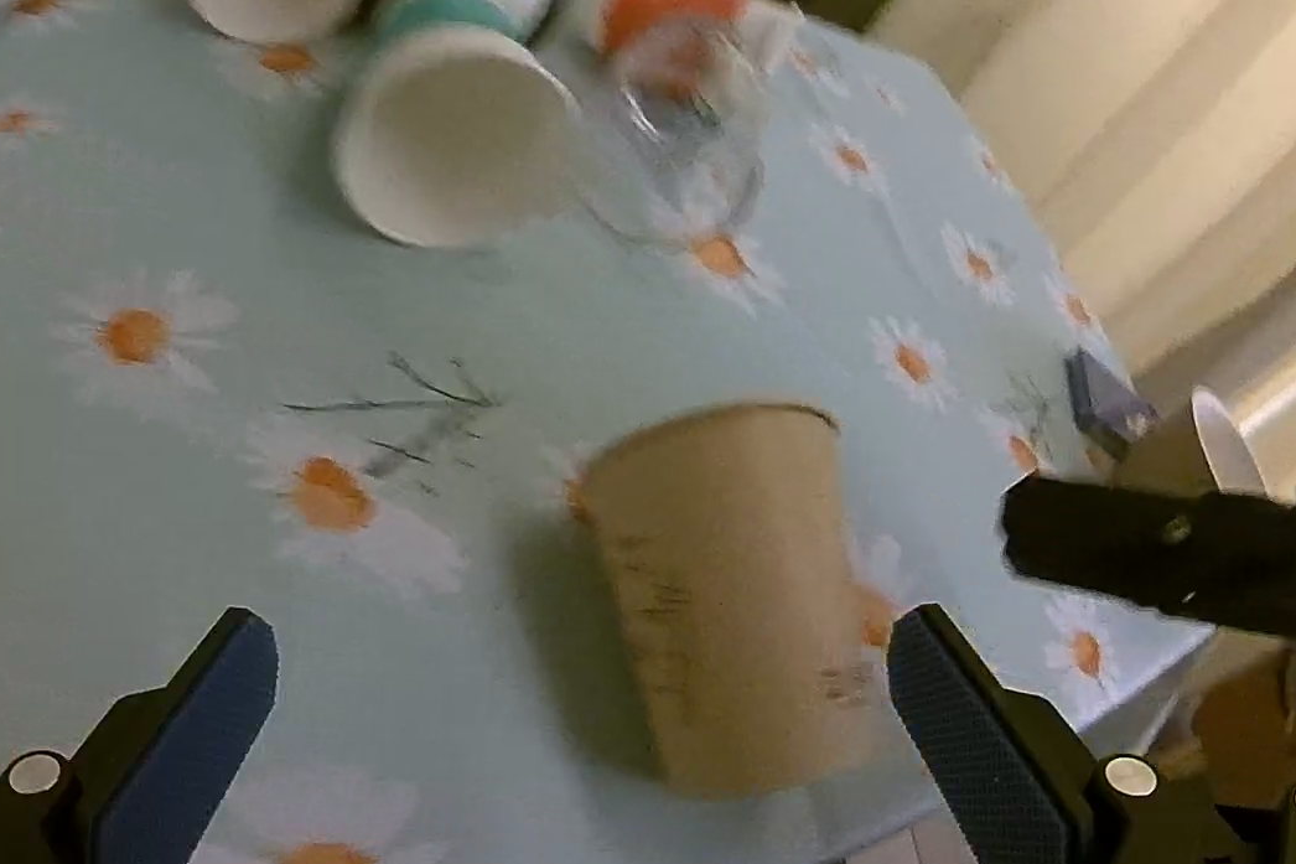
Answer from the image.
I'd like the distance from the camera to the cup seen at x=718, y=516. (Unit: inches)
about 6.4 inches
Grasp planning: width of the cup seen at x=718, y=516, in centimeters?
about 5.4 centimeters
